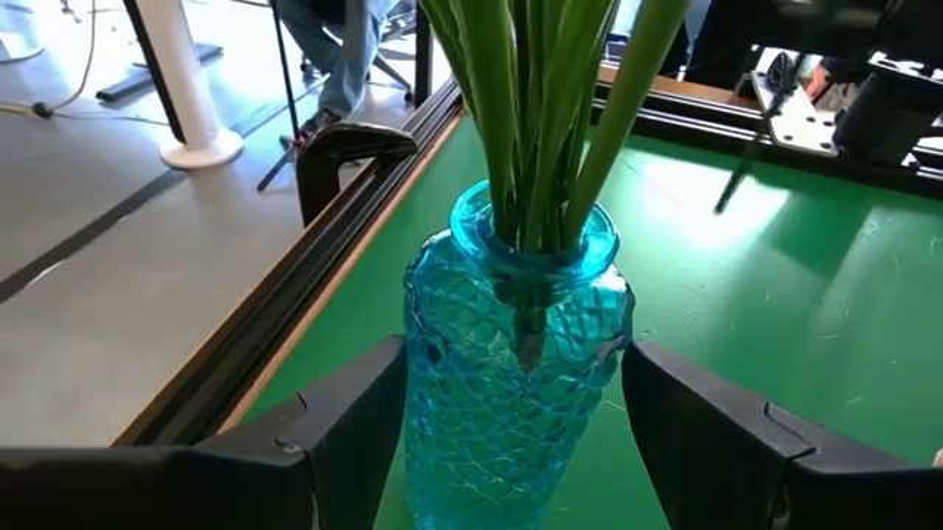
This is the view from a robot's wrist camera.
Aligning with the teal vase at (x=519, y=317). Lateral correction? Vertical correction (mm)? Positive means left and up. (+1, +13)
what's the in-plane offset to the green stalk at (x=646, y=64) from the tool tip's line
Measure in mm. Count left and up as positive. (-15, +60)
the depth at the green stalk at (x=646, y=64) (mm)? 70
